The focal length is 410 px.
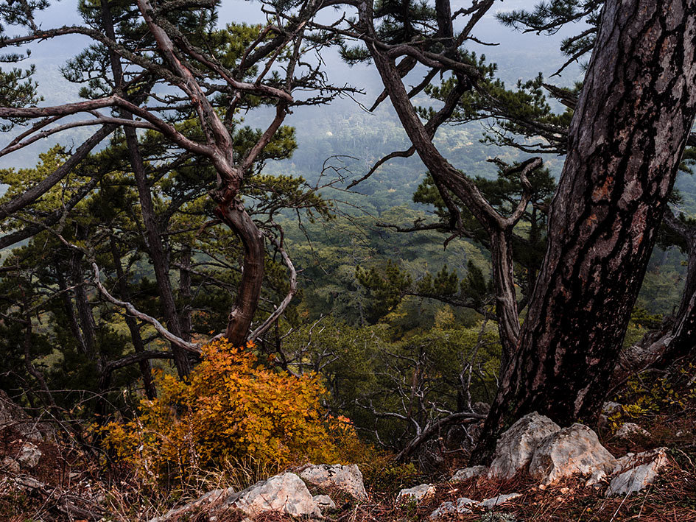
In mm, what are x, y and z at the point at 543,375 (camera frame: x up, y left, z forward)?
(-660, -1117, 2392)

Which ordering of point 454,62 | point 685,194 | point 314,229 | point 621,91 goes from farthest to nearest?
point 685,194, point 314,229, point 454,62, point 621,91

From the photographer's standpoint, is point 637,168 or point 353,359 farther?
point 353,359

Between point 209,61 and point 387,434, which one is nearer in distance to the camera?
point 209,61

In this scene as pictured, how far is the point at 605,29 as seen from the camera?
214 centimetres

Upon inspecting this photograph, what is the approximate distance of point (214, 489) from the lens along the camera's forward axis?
2.41 m

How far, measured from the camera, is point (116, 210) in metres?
9.71

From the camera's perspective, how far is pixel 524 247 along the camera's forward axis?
34.6 feet

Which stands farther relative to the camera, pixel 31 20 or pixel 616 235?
pixel 31 20

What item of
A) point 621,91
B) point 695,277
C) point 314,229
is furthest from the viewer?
point 314,229

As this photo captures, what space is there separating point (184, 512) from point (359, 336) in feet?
54.0

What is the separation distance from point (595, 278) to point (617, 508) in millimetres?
1092

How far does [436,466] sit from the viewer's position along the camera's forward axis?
4.83 m

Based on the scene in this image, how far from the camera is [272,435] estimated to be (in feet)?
11.7

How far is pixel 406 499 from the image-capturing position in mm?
2086

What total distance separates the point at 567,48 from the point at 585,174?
6.93 meters

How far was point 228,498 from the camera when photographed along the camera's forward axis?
2.22m

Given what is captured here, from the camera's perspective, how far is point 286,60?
7.61 metres

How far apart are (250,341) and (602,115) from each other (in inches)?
133

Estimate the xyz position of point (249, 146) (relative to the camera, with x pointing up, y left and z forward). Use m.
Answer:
(2.45, 2.12, 8.67)

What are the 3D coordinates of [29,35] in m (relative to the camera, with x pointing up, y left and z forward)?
(2.14, 3.02, 3.78)

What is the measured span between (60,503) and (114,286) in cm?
784

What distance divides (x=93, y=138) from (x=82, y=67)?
138cm
